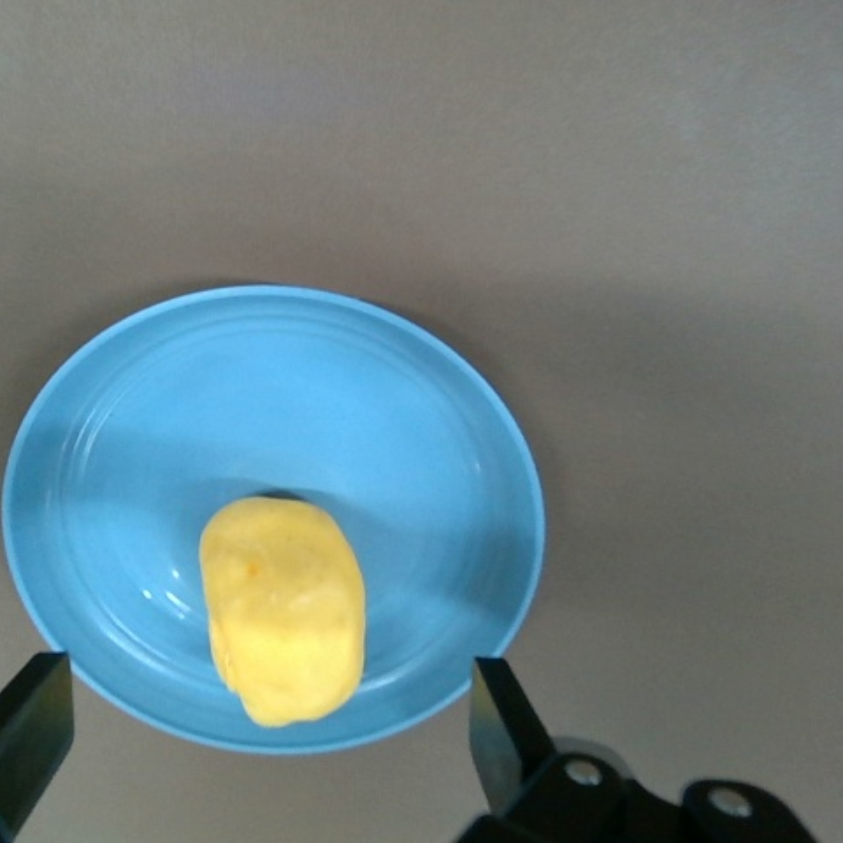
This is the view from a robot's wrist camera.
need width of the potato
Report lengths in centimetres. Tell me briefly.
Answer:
Looks like 5.6 cm.
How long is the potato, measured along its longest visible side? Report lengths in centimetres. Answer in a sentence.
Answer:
I'd put the potato at 8.2 cm.
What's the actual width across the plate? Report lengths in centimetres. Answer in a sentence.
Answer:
I'd say 19.4 cm.
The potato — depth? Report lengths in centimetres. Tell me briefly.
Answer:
Around 23.3 cm.
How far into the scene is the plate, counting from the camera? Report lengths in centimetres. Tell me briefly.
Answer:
Roughly 24.5 cm.
